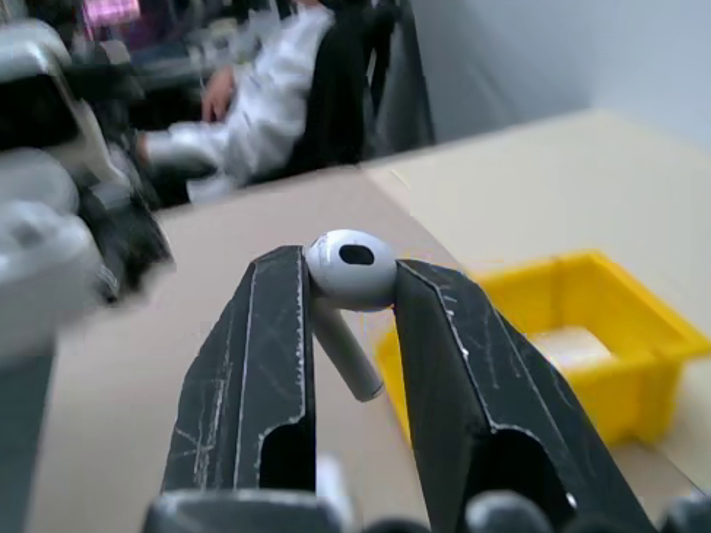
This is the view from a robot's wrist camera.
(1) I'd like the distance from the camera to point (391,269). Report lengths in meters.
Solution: Somewhere near 0.098 meters.
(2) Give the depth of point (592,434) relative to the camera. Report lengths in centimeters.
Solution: 6.4 centimeters from the camera.
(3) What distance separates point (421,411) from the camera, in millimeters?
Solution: Close to 79 millimeters.
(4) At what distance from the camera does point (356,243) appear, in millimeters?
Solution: The depth is 99 millimeters.
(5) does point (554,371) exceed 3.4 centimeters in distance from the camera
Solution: yes
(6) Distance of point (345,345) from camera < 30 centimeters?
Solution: yes
